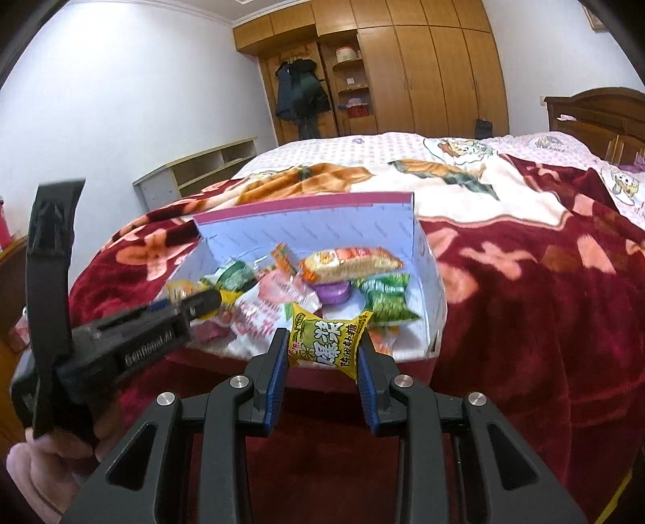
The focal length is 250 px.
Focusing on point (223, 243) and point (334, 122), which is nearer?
point (223, 243)

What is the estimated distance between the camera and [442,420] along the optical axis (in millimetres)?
60

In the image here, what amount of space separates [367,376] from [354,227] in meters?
0.200

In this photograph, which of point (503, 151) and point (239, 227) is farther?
point (503, 151)

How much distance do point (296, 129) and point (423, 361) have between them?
354.6 centimetres

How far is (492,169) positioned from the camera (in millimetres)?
517

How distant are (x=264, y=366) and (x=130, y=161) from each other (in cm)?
178.9

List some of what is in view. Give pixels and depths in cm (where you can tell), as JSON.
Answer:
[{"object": "red flowered blanket", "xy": [544, 323]}, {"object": "yellow-green candy packet", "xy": [327, 343], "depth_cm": 10.2}, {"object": "pink box", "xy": [306, 202], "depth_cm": 25.2}]

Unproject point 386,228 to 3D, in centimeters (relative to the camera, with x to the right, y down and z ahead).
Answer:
(6.7, -4.5, 25.3)

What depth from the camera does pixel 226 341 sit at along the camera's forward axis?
0.732 feet

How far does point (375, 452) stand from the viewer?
13.6cm

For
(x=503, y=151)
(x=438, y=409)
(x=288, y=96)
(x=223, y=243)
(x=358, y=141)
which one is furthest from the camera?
(x=288, y=96)

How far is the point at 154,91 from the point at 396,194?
2.090 metres

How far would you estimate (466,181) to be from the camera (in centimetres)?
48.5

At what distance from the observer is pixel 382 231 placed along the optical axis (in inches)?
10.12

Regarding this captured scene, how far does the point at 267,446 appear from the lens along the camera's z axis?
0.154 meters

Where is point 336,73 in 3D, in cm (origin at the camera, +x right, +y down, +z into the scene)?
(16.7, -251.1, 240.6)

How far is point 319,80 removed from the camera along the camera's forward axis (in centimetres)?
246.3
